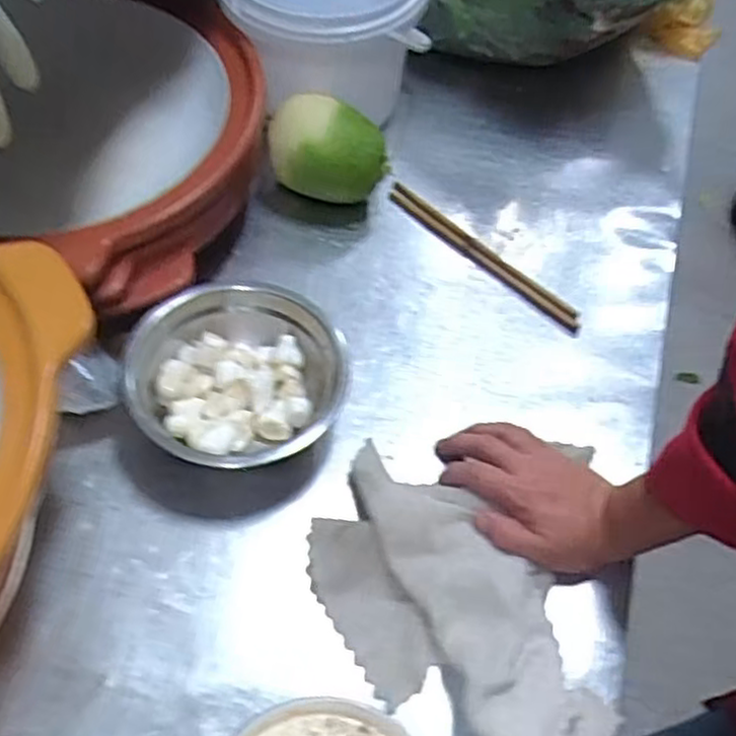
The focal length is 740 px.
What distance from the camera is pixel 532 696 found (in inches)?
19.14

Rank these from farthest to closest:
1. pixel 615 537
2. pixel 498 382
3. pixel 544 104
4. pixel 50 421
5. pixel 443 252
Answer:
pixel 544 104 → pixel 443 252 → pixel 498 382 → pixel 615 537 → pixel 50 421

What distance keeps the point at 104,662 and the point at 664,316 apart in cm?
56.4

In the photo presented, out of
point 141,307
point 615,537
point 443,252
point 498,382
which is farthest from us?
point 443,252

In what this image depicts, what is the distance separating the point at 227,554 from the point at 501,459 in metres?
0.222

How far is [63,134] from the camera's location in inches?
26.73

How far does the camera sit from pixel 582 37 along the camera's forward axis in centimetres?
85.2

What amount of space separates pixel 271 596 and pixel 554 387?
1.014ft

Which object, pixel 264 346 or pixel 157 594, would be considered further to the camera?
pixel 264 346

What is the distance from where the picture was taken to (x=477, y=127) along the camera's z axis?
852 mm

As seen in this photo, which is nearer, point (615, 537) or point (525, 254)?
point (615, 537)

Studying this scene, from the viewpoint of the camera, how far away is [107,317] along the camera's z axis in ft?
1.948

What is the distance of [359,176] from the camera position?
735 mm

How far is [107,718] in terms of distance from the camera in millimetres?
472

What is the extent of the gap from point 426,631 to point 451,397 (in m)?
0.210

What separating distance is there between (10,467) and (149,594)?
15.1 centimetres

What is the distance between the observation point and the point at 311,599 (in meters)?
0.537

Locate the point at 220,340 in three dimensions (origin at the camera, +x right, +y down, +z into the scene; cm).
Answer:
(-12.5, -2.4, 62.2)

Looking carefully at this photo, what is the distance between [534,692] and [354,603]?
132 millimetres

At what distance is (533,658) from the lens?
503mm

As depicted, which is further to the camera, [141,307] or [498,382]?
[498,382]

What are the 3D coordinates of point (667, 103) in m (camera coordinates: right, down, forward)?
(0.365, -0.322, 0.928)

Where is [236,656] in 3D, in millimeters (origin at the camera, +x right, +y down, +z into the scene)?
(-91, 199, 510)
